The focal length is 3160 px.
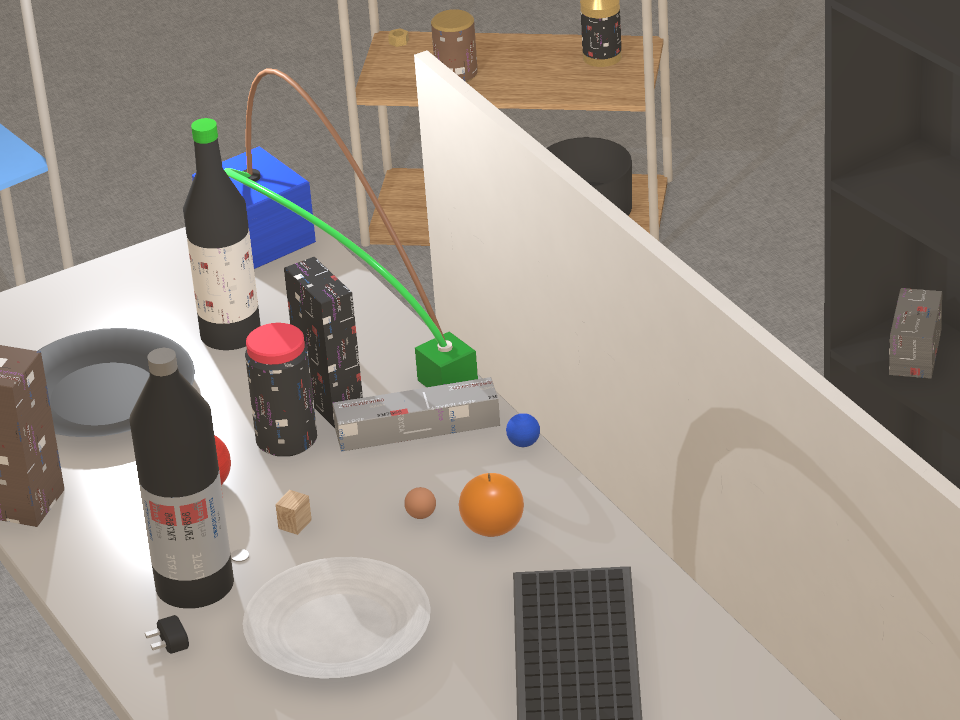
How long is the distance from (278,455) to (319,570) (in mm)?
237

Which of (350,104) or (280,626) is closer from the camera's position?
(280,626)

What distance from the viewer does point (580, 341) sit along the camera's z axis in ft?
13.270

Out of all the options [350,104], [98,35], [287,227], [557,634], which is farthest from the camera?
[98,35]

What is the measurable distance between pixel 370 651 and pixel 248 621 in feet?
0.459

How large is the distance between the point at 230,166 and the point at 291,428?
51.7 cm

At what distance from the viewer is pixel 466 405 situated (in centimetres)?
370.5

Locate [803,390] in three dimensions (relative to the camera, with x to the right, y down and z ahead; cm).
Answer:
(36.4, 3.4, 356.1)

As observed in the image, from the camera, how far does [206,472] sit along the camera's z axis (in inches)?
133.93

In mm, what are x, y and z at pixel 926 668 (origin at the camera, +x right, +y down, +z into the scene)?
(498, 344, 3529)

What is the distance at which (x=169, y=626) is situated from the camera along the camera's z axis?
3430 millimetres

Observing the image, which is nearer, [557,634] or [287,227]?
[557,634]

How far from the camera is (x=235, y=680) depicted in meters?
3.387

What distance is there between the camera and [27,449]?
11.715ft

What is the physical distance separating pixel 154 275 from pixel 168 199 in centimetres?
174.3

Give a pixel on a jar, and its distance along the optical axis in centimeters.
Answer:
(280, 389), 364.4 centimeters

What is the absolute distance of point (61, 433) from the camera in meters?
3.734

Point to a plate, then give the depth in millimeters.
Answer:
(336,617), 3456 millimeters

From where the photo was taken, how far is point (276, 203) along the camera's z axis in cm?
400.8
